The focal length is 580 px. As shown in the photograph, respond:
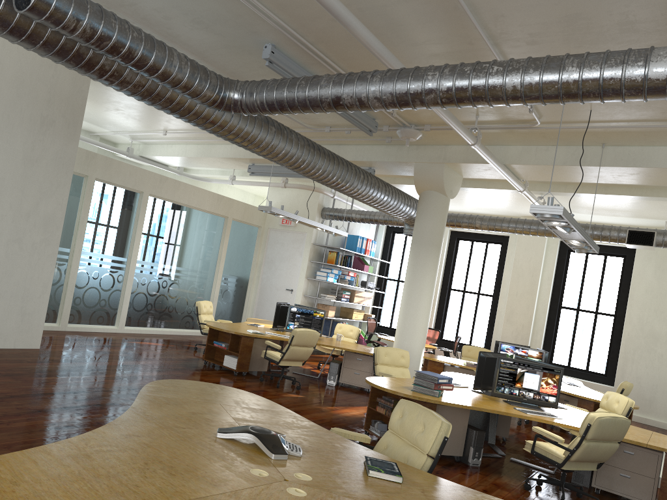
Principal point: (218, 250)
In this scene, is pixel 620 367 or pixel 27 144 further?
pixel 620 367

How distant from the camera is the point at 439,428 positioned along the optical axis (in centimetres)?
396

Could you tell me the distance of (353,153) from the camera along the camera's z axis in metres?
10.7

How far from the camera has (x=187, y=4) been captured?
6121mm

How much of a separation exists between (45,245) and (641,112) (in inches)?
317

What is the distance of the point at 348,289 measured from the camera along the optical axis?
15.9 m

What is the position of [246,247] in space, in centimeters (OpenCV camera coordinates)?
(76, -8, 1537)

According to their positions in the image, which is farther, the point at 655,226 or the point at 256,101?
the point at 655,226

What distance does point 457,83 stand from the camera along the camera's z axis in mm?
4511

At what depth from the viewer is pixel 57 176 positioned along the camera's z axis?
887 centimetres

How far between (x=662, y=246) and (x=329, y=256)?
22.7ft

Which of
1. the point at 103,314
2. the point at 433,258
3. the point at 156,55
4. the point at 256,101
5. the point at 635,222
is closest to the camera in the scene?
the point at 156,55

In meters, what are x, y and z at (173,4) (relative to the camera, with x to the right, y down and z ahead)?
(-0.48, -2.63, 6.20)

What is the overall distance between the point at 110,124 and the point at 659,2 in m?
10.2

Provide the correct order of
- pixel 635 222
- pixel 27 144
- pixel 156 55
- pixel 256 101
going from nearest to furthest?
1. pixel 156 55
2. pixel 256 101
3. pixel 27 144
4. pixel 635 222

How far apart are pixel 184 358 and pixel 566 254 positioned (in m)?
10.4

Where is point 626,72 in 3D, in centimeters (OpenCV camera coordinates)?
(270, -117, 381)

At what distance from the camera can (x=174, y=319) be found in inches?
535

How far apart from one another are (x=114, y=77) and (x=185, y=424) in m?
3.46

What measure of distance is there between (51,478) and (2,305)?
6425mm

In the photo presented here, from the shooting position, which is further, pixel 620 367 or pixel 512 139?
pixel 620 367

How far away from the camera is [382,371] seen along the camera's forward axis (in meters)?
8.59

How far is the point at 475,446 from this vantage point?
676 centimetres
